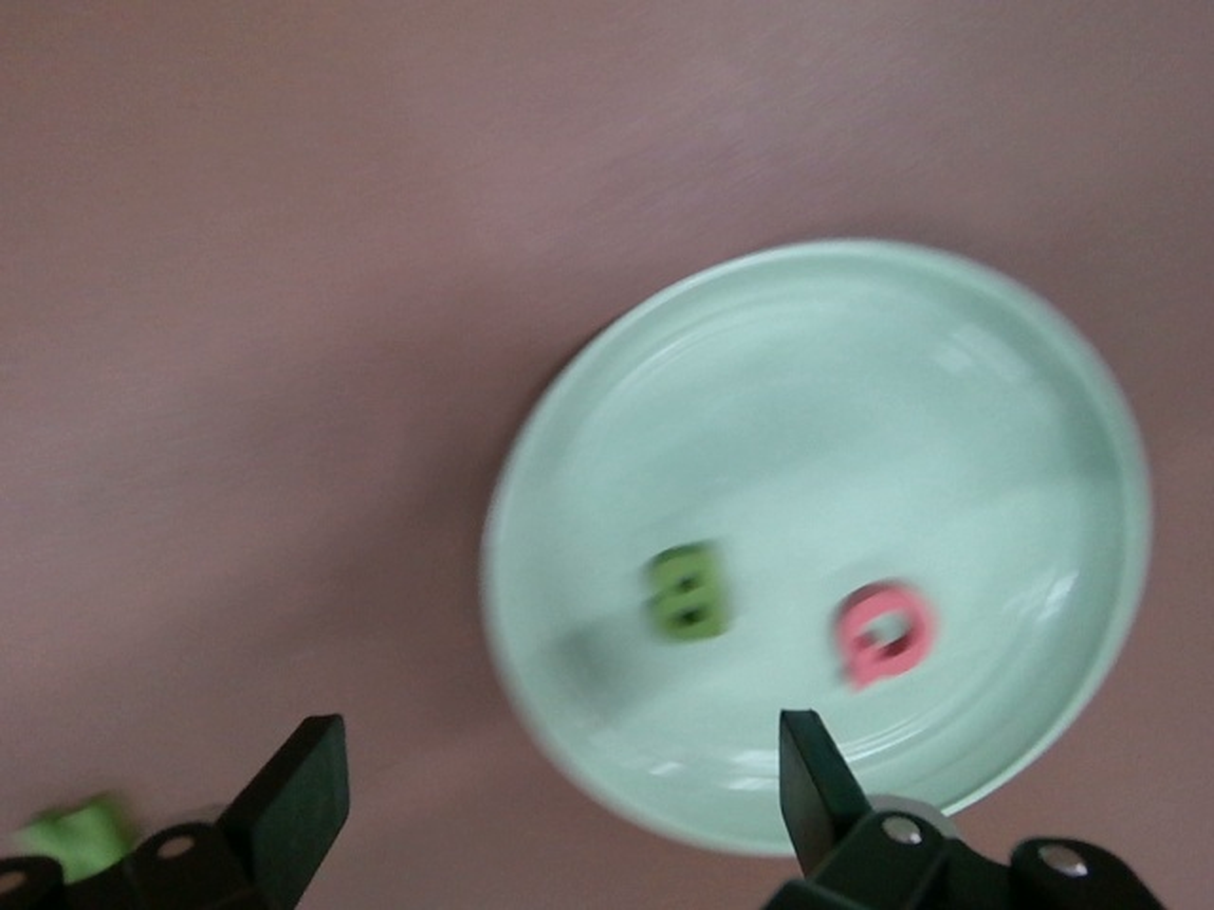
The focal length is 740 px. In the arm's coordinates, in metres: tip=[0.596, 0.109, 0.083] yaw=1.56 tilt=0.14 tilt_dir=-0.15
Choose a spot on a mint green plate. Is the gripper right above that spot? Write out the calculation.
Mint green plate: at (848, 412)
Spot straight below the gripper: (580, 579)
Offset right in the image: about 0.085 m
Offset up in the image: about 0.054 m
Image right, in the arm's axes = (cos(yaw), sin(yaw)) = (cos(1.56), sin(1.56)) = (0.011, 1.000)
Image up, in the arm's axes = (-sin(yaw), cos(yaw)) = (-1.000, 0.011)
Move = offset right * image right + offset up * image up = 0.085 * (0.011, 1.000) + 0.054 * (-1.000, 0.011) = (-0.053, 0.086) m
Goal = tip + move = (0.596, 0.109) + (-0.053, 0.086) = (0.543, 0.195) m
Distance to move = sqrt((-0.053)^2 + 0.086^2) = 0.101 m
Lined up (within 0.02 m)? 0.101 >= 0.02, so no
